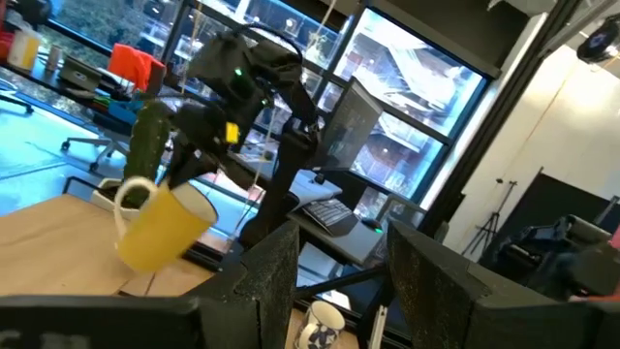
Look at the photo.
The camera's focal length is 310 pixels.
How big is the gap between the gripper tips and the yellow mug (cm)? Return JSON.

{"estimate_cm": 36.1}

